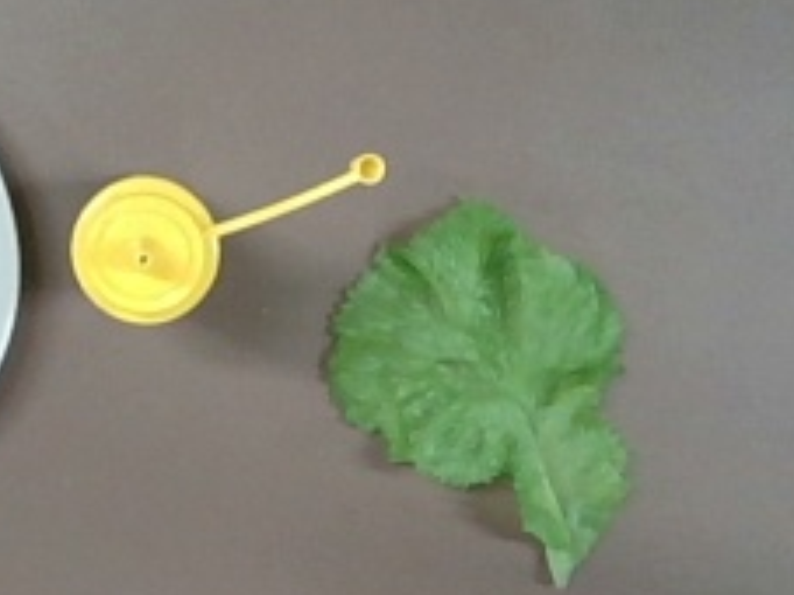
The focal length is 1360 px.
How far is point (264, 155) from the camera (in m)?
0.576
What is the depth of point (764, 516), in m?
0.608
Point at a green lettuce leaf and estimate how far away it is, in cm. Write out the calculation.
Location: (480, 344)
Endpoints: (367, 267), (629, 472)
Size in pixels = √((629 - 367)² + (472 - 267)²) = 333 px
Physical size ≈ 14.6 cm
Distance from the camera = focal length · physical size / size in pixels = 1360 · 14.6 / 333 = 59.6 cm
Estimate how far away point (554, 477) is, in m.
0.585
